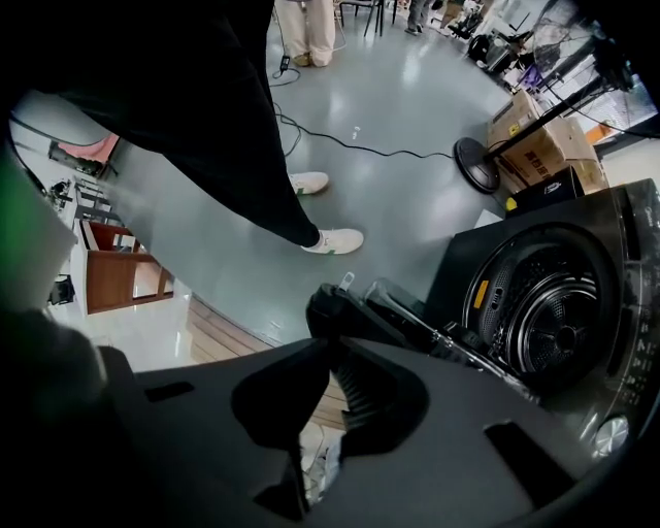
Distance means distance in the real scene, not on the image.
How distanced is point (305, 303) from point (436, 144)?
3.940 ft

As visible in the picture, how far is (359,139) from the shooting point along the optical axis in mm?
723

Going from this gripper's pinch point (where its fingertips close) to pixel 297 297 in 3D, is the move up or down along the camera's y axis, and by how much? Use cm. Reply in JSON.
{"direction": "down", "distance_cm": 11.0}

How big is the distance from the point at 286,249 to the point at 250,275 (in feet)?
0.749

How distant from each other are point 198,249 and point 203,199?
0.965 feet

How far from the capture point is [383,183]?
0.722m

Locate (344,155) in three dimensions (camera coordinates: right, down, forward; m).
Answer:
(0.067, -0.564, 0.724)

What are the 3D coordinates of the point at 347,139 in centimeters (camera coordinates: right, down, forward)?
(8.1, -67.3, 72.4)

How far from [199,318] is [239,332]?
0.325m

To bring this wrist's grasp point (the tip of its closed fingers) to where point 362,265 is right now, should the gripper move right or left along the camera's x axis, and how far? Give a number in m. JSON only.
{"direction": "right", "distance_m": 0.147}

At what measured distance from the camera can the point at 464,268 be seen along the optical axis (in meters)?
0.537

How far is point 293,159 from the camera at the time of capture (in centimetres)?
72.6

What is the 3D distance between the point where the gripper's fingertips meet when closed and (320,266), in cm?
61.3

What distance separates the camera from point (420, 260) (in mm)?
715

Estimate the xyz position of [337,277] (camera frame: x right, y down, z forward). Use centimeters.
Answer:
(2.5, 7.0, 71.5)

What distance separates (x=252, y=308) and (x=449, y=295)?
909 millimetres

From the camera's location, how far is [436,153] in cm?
72.3

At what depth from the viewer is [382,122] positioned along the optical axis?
2.371 feet

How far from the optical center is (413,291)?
28.01 inches

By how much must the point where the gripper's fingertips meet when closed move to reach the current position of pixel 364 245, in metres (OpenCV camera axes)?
(0.158, -0.132, 0.612)

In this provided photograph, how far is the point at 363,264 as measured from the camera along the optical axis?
717 mm

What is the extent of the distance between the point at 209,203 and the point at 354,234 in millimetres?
825
